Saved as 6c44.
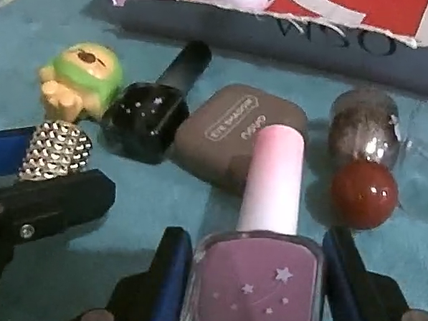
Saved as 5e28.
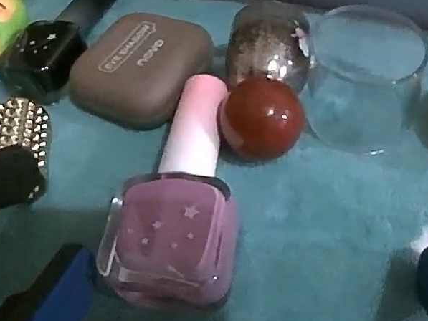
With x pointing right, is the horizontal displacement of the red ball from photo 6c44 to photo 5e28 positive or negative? Negative.
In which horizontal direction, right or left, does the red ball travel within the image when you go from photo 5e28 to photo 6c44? Right.
